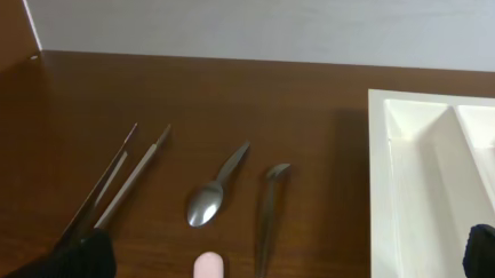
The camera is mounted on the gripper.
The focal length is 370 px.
Operator: How deep is the spoon @ x=206, y=200 relative to the fingertips, in the gripper's pointing direction?
Robot: Roughly 19.7 centimetres
